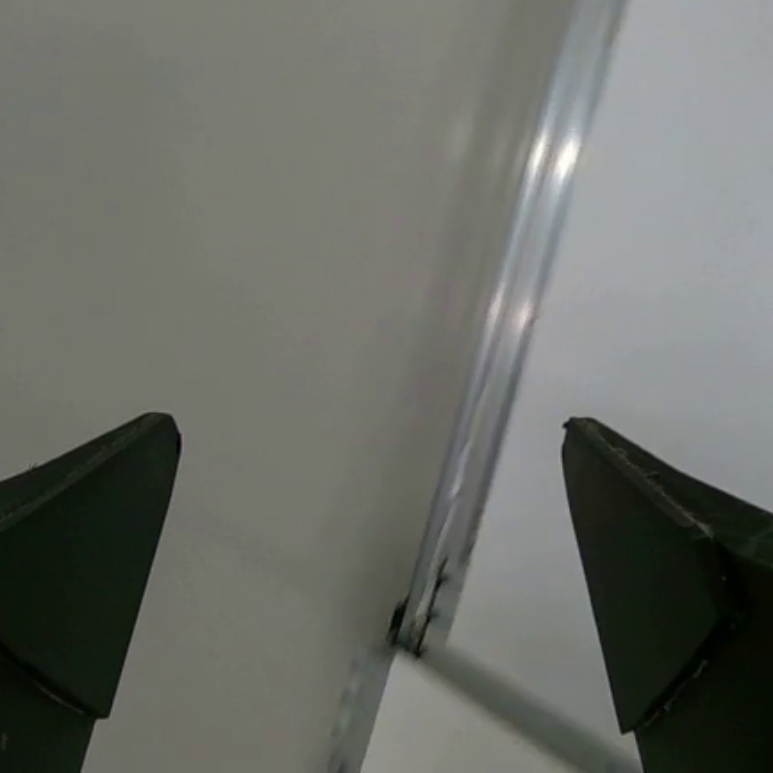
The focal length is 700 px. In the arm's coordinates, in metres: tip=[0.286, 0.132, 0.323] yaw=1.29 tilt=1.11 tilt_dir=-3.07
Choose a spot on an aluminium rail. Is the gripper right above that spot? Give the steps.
Aluminium rail: at (522, 291)
Going straight down, the gripper lands at: (702, 431)
Offset right in the image ≈ -0.114 m
Offset up in the image ≈ 0.097 m
Image right, in the arm's axes = (cos(yaw), sin(yaw)) = (cos(1.29), sin(1.29)) = (0.277, 0.961)
Image up, in the arm's axes = (-sin(yaw), cos(yaw)) = (-0.961, 0.277)
Move = offset right × image right + offset up × image up = -0.114 × (0.277, 0.961) + 0.097 × (-0.961, 0.277) = (-0.125, -0.083) m
New position = tip + move = (0.286, 0.132) + (-0.125, -0.083) = (0.161, 0.049) m
Distance to move = √((-0.125)² + (-0.083)²) = 0.150 m
Lined up (within 0.02 m)? 0.150 ≥ 0.02, so no
